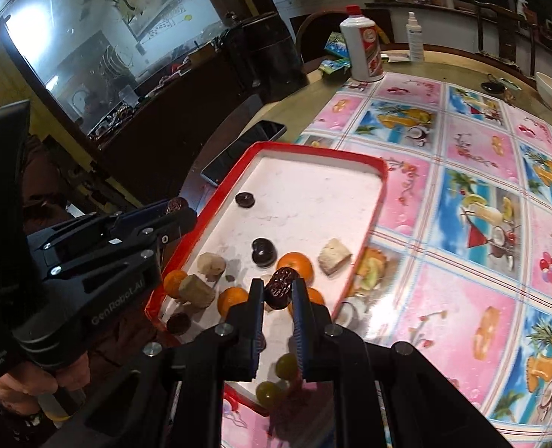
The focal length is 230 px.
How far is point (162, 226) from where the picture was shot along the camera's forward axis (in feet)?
0.449

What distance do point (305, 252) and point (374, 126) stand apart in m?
0.239

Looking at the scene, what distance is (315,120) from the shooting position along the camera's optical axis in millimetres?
381

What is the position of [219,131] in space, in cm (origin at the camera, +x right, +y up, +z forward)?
(-15.0, 24.5, 56.8)

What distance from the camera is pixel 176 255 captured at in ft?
0.915

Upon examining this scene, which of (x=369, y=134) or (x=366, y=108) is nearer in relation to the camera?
(x=369, y=134)

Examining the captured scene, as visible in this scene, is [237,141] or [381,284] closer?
[381,284]

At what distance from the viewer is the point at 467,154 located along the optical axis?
9.37 inches

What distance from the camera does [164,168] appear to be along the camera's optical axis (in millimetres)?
1154

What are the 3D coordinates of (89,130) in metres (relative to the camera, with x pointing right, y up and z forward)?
(-1.053, 0.534, 0.911)

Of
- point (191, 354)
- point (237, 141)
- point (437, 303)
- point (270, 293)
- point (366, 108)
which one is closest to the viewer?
point (191, 354)

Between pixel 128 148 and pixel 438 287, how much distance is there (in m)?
1.254

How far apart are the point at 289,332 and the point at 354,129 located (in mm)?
309

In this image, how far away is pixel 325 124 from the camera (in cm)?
36.4

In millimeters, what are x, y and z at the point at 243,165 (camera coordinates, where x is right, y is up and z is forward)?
(-49, 88, 337)

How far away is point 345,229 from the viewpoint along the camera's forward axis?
24.7 cm

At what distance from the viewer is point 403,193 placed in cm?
24.6

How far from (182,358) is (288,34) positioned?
63.8 cm

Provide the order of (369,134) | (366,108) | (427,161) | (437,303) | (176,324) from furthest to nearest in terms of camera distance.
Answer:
(366,108) > (369,134) > (427,161) > (176,324) > (437,303)

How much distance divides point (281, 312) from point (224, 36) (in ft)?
1.782

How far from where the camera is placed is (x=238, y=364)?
0.206ft

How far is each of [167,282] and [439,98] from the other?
554mm

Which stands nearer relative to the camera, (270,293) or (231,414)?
(270,293)
